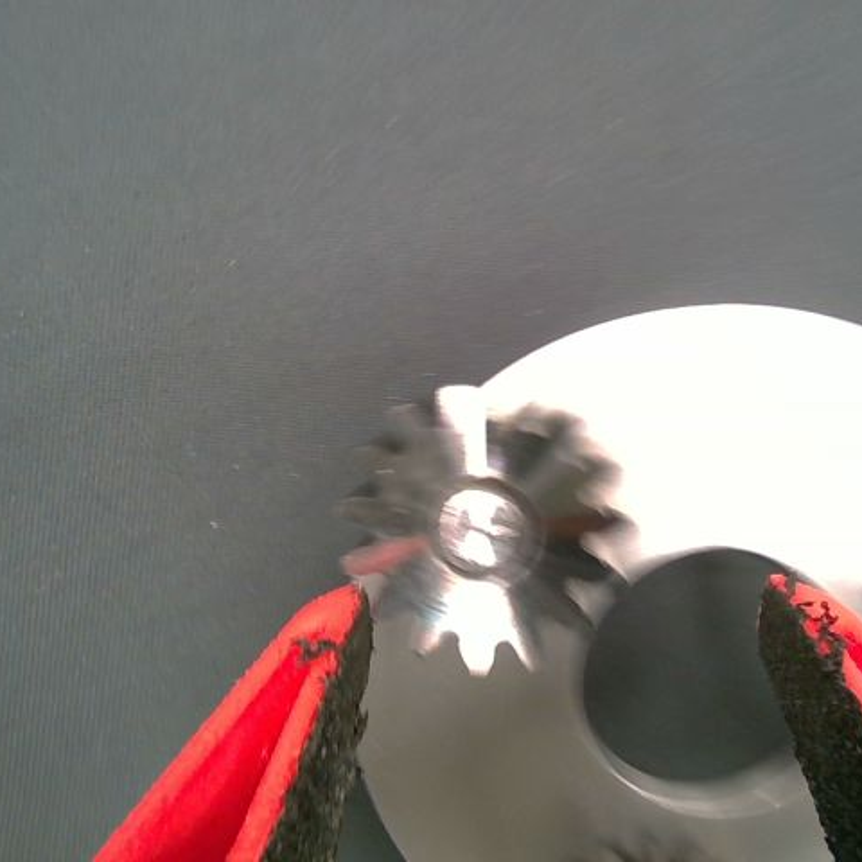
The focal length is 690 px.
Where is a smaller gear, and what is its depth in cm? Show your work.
Location: (480, 510)
Opposite edges: (444, 636), (537, 408)
Size in the image = sqrt((537 - 444)^2 + (636 - 408)^2) = 246 px
True size ≈ 4.1 cm
Depth = focal length * true size / size in the image = 690 * 4.1 / 246 = 11.5 cm
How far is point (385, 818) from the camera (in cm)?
13.2
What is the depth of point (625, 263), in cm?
12.8
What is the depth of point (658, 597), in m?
0.129
